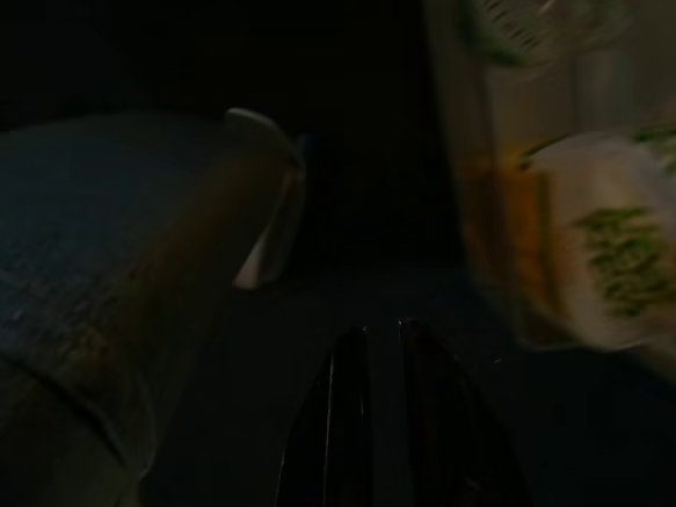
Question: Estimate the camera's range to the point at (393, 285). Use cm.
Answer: It's about 28.4 cm away.

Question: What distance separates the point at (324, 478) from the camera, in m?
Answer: The point at (324, 478) sits about 0.066 m away.

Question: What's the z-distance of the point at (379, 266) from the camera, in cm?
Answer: The point at (379, 266) sits about 28.3 cm away.

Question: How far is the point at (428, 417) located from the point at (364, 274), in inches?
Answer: My estimate is 8.3 in.

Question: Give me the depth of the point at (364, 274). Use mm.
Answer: 286 mm or so.

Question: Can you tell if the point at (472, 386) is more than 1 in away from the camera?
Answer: Yes.

